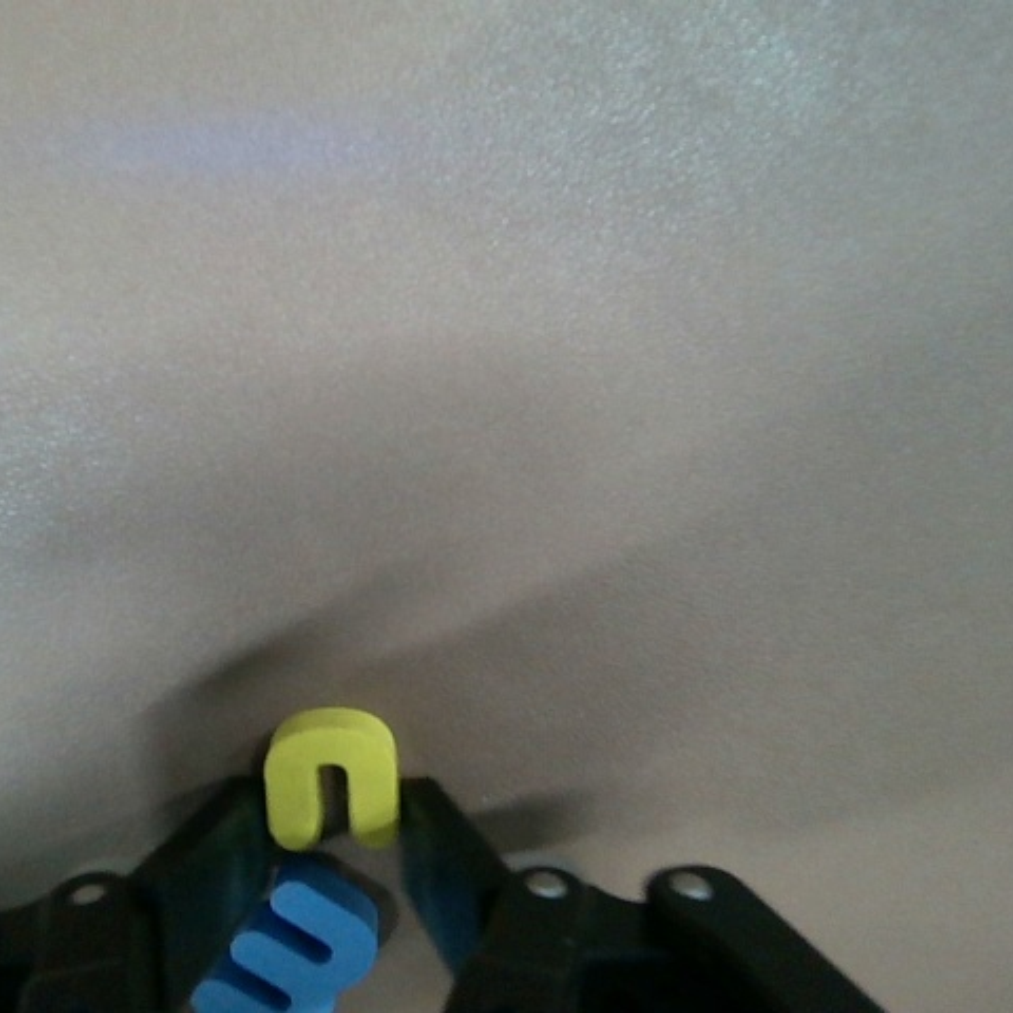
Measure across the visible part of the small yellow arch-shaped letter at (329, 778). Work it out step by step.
Real size: about 2.3 cm
Edges: (264, 780), (397, 776)
Size in pixels = sqrt((397 - 264)^2 + (780 - 776)^2) = 133 px
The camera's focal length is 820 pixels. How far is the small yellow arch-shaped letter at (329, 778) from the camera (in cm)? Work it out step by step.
Depth = focal length * real size / size in pixels = 820 * 2.3 / 133 = 14.2 cm
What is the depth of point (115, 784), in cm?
15.1
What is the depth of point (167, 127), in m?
0.124
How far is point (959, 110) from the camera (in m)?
0.119
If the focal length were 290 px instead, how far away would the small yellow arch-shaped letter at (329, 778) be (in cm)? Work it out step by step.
Depth = focal length * real size / size in pixels = 290 * 2.3 / 133 = 5.0 cm
